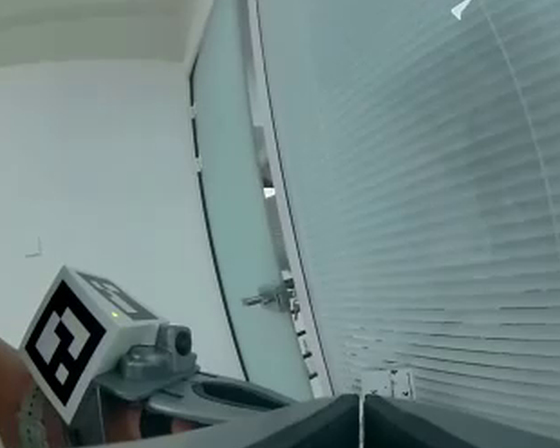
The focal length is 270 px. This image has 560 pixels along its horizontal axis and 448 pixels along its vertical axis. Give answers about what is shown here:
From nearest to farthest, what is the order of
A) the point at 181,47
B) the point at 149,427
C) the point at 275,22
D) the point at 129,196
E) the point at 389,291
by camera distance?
1. the point at 149,427
2. the point at 389,291
3. the point at 275,22
4. the point at 129,196
5. the point at 181,47

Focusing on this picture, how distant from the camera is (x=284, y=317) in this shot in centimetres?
75.2

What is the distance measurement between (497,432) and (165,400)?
158 mm

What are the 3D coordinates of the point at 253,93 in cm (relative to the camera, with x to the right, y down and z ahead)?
(-8.8, -38.1, 79.1)

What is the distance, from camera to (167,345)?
0.177 meters

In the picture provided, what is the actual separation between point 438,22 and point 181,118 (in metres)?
1.587

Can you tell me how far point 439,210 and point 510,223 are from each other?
0.106 metres

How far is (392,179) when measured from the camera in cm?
42.2

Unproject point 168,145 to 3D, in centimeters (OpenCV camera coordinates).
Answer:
(-64.3, -44.8, 158.6)

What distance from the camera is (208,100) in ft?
4.232

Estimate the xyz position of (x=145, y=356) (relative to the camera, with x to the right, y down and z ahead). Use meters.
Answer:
(-0.085, 0.077, 0.155)

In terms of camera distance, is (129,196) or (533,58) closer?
(533,58)

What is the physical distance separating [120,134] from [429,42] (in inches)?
63.88

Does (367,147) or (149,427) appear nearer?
(149,427)

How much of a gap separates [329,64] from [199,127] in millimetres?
1129

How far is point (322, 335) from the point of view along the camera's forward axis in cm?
65.7

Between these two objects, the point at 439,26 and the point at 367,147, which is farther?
the point at 367,147

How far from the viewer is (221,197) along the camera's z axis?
1.208 m

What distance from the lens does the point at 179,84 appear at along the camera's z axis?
1675 mm

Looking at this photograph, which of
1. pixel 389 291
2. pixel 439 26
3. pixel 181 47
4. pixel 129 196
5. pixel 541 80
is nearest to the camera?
pixel 541 80

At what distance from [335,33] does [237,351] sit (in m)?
1.489

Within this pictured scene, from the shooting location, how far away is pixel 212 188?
1.351 metres

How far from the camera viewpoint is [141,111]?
1.563m
